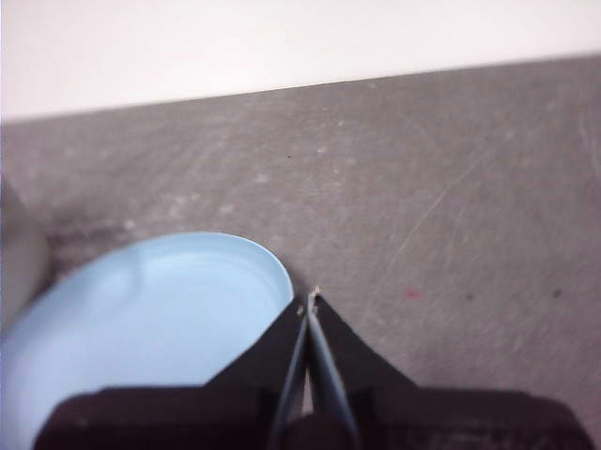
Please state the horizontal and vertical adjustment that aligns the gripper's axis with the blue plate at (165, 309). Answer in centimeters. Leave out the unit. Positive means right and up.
[-11, -10]

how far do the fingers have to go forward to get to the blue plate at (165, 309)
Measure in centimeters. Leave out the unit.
16

